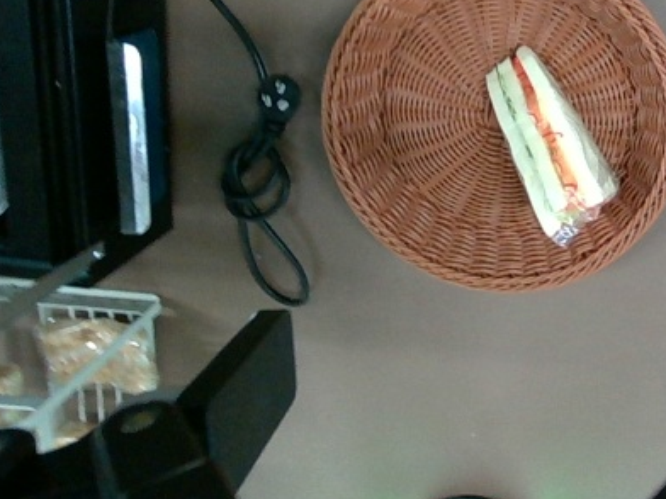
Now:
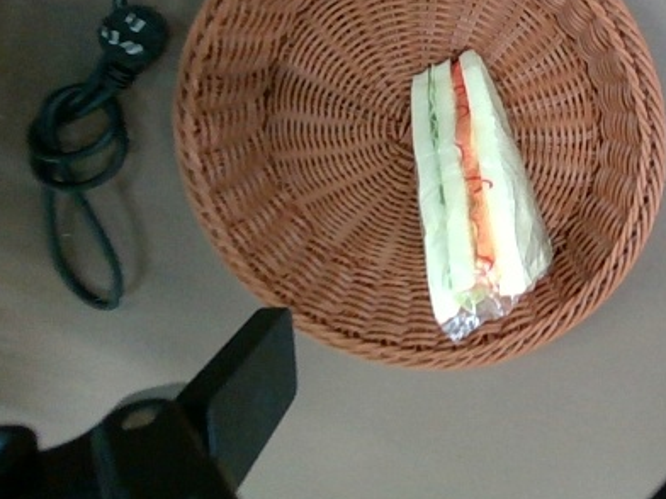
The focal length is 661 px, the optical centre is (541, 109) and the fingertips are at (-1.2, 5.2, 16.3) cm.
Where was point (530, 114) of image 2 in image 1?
[577, 82]
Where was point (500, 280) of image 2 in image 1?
[584, 196]
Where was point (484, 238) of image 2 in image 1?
[566, 171]
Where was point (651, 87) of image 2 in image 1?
[659, 39]
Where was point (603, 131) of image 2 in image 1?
[634, 81]
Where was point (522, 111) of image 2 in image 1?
[570, 81]
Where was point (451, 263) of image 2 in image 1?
[547, 194]
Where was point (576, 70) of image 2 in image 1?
[602, 41]
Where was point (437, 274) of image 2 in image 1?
[539, 203]
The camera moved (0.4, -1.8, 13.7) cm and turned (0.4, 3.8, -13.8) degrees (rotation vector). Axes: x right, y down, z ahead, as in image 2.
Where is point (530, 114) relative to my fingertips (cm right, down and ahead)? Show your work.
Same point in image 1: (577, 82)
Lens distortion: small
With the camera's turn undone = (577, 82) rotated by (-0.4, -3.8, 13.8) degrees = (538, 91)
Parallax in y = 91 - 114 = -23 px
Pixels from centre = 91 - 109 = -18 px
Depth = (focal length · move down - pixels from centre · move ahead) / parallax = (661 · (-1.8) - (-18) · 13.7) / (-23) = (-1189.8 - (-246.6)) / (-23) = -943.2 / (-23) = 41.0 cm
Right of the camera = (x - centre x) · depth / focal length = (530 - 541) · 41.0 / 661 = -0.7 cm
Down from the camera = (y - centre y) · depth / focal length = (114 - 109) · 41.0 / 661 = 0.3 cm
Offset = (right, down, depth) - fingertips = (-0.7, 0.3, 41.0) - (-1.2, 5.2, 16.3) = (0.5, -4.9, 24.7) cm
Between the fingers? no
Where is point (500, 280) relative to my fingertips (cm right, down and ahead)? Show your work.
Same point in image 1: (584, 196)
Lens distortion: small
With the camera's turn undone = (584, 196) rotated by (-0.4, -3.8, 13.8) degrees = (518, 203)
Parallax in y = 203 - 280 = -77 px
Pixels from centre = 203 - 109 = 94 px
Depth = (focal length · move down - pixels from centre · move ahead) / parallax = (661 · (-1.8) - 94 · 13.7) / (-77) = (-1189.8 - 1287.8) / (-77) = -2477.6 / (-77) = 32.2 cm
Right of the camera = (x - centre x) · depth / focal length = (500 - 541) · 32.2 / 661 = -2.0 cm
Down from the camera = (y - centre y) · depth / focal length = (280 - 109) · 32.2 / 661 = 8.3 cm
Offset = (right, down, depth) - fingertips = (-2.0, 8.3, 32.2) - (-1.2, 5.2, 16.3) = (-0.8, 3.1, 15.9) cm
Between the fingers? no
